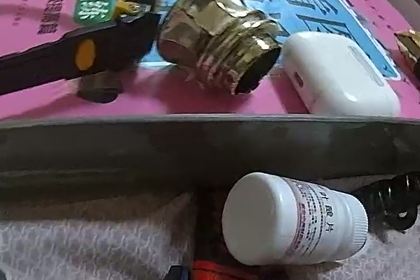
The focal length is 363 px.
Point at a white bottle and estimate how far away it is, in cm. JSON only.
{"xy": [291, 220], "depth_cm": 9.5}
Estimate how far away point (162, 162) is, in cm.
10.5
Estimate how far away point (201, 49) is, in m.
0.120
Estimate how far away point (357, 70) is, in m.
0.142
